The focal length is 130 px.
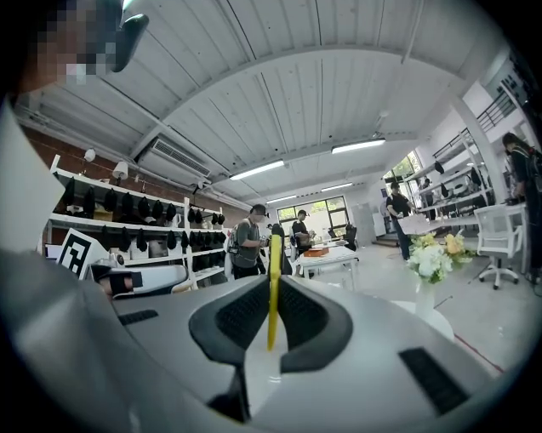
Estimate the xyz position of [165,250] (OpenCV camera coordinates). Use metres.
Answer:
(-1.550, 0.510, 1.545)

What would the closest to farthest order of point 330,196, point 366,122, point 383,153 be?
1. point 366,122
2. point 383,153
3. point 330,196

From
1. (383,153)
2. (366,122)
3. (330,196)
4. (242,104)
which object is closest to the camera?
(242,104)

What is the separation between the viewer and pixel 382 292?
4.390 ft

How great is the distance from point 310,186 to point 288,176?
95.2 centimetres

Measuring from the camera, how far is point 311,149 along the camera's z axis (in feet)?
8.080

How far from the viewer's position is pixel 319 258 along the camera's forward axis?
1386 millimetres

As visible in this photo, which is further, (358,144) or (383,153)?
(383,153)

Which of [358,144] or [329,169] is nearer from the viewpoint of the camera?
[358,144]

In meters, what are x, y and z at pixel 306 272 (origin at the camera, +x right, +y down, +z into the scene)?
(0.373, 0.595, 1.255)

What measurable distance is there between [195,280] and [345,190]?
18.133 ft

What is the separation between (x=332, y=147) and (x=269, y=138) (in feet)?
3.977

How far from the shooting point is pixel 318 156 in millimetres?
2904

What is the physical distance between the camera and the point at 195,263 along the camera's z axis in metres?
1.930

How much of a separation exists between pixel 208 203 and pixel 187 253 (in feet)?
6.229

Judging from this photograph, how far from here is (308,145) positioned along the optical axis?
247.0cm

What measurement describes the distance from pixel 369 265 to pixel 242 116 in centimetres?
398.8

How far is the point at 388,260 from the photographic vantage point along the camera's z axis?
233.3 cm

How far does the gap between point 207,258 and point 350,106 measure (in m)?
3.654

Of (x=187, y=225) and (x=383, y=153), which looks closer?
(x=187, y=225)

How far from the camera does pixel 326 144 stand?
2.381 m

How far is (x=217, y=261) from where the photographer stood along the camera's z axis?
251.1 cm

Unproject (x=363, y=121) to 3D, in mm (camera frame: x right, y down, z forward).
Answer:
(1747, -1795, 1711)
